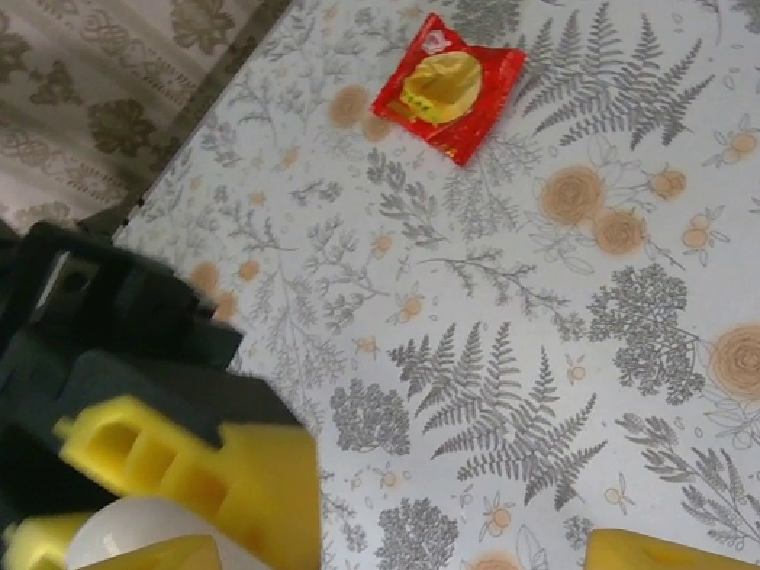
How far forward is the red packet, measured from the fingertips along where the gripper points? Tell me briefly. Something like 38.1 cm.
Left/right offset of the red packet with respect to the end effector? Tell me briefly. 3.9 cm to the right.
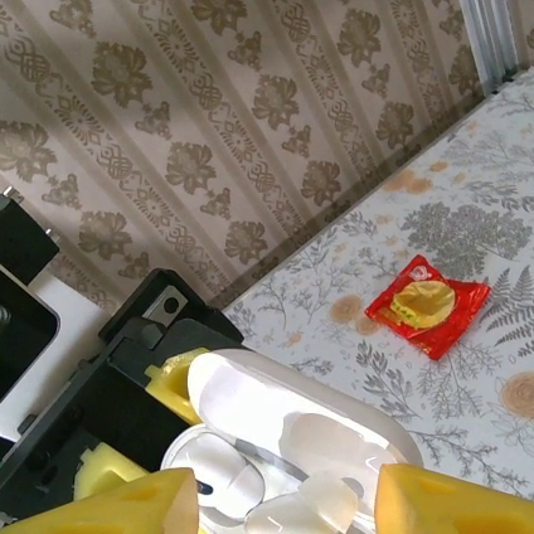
How far forward is the red packet, measured from the fingertips along where the gripper points? Tell me briefly. Something like 35.5 cm.
Left/right offset of the white glossy charging case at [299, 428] with respect to the end effector? Tell me briefly. 0.2 cm to the right.
